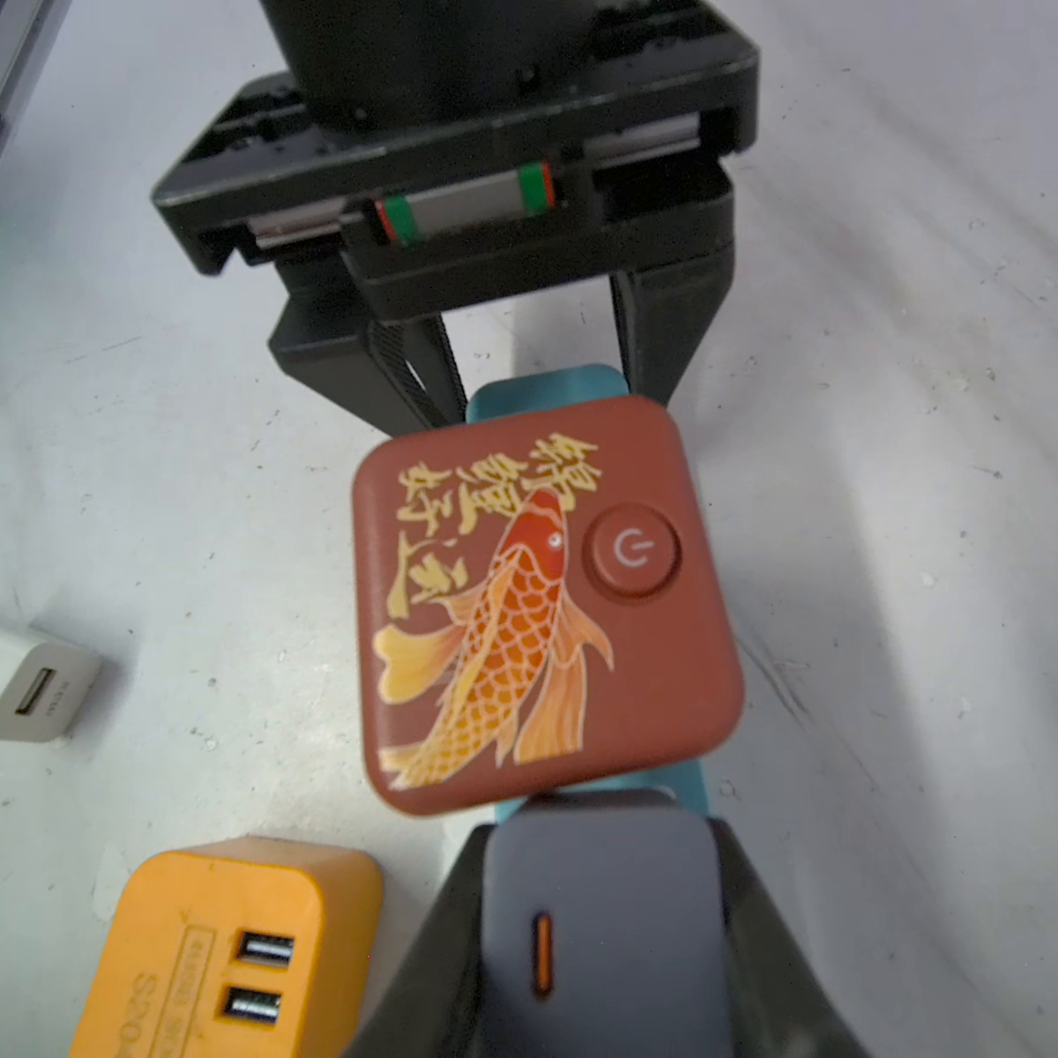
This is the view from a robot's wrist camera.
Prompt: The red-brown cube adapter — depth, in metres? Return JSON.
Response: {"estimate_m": 0.084}

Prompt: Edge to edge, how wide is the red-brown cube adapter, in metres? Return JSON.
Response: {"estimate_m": 0.053}

